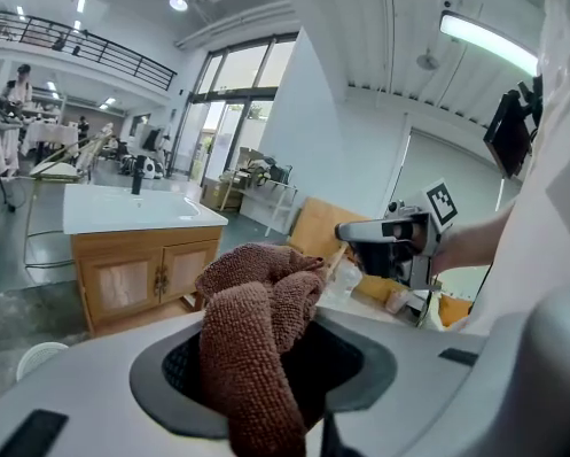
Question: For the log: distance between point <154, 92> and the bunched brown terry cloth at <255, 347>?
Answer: about 23.5 ft

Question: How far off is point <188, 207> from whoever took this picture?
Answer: about 2.5 ft

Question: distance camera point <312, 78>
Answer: about 8.6 ft

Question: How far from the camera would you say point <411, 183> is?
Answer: about 7.6 ft

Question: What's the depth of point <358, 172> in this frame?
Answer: about 8.4 ft

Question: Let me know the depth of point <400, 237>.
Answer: about 0.7 ft

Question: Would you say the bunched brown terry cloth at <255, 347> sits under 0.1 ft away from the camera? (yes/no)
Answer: no

